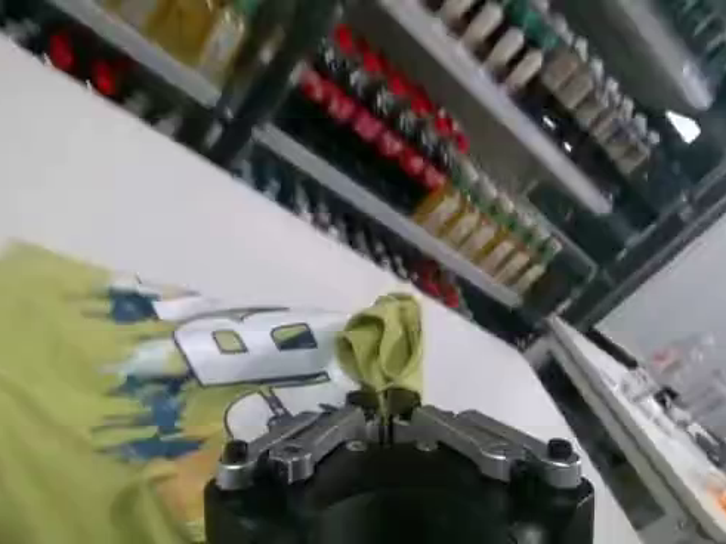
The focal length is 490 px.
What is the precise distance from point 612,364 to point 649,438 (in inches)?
16.91

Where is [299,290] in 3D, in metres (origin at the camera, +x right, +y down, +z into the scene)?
(-0.058, 0.017, 0.444)

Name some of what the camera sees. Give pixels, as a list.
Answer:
- shirt [385,343]

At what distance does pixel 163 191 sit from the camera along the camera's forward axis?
40.9cm

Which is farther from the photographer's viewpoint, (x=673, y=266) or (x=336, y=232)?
(x=673, y=266)

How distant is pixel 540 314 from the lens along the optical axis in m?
1.36

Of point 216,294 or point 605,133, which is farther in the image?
point 605,133

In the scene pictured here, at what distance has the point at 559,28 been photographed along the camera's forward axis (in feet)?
3.51

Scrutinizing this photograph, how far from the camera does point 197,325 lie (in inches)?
12.25

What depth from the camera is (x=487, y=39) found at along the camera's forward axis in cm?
105.0

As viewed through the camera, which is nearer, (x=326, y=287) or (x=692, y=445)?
(x=326, y=287)

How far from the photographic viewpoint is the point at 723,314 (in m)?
2.63

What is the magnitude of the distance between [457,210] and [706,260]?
1.88 m

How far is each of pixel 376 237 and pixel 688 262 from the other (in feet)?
6.00

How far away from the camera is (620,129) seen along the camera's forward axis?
121.8cm

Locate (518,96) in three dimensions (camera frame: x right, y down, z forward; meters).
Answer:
(0.360, -0.407, 1.142)

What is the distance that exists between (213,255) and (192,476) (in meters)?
0.19

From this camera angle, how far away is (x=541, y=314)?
1357mm
